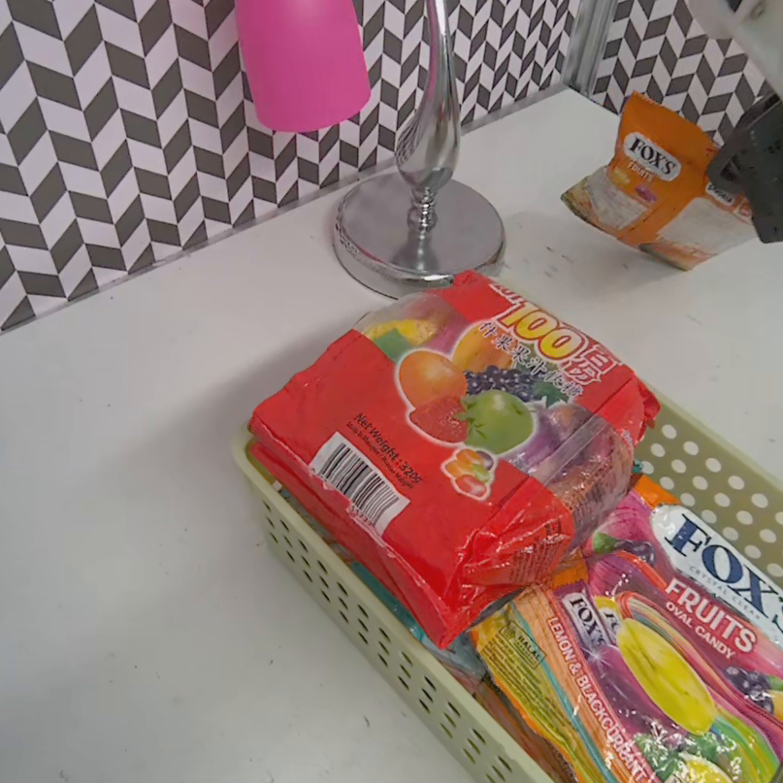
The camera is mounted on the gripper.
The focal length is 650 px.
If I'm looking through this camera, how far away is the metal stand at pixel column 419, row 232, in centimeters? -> 55.6
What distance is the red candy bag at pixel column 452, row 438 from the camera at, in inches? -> 12.3
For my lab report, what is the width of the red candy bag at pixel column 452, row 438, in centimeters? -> 16.2
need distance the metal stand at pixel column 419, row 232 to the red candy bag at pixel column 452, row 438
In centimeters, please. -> 29.3
